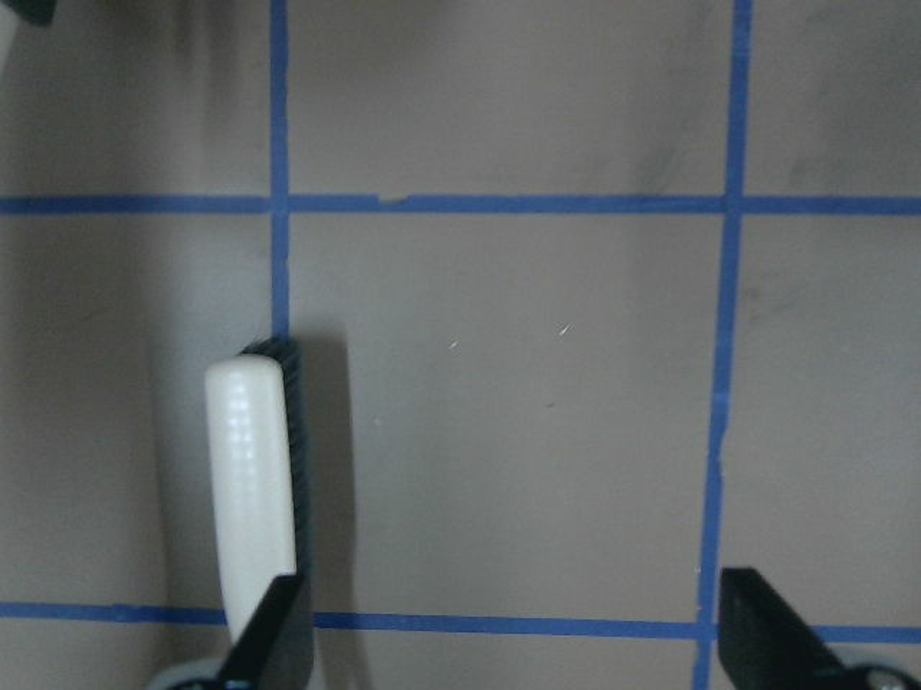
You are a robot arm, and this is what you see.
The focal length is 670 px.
Robot self-check: advance 93 millimetres in gripper direction; still short of the white brush handle at (245, 388)? Yes or no?

yes

lateral/vertical alignment correction for the white brush handle at (245, 388)
Use mm.

119 millimetres left, 21 millimetres up

